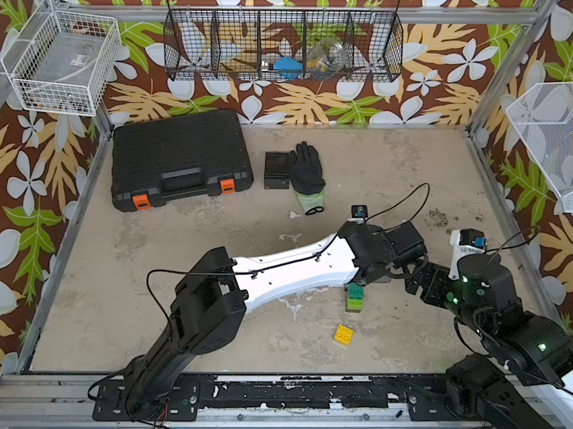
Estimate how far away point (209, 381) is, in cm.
78.1
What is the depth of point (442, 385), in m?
0.761
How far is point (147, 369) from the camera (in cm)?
60.3
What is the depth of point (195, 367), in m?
0.800
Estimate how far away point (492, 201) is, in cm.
108.4
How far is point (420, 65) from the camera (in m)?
1.090
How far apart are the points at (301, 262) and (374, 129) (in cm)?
81.6
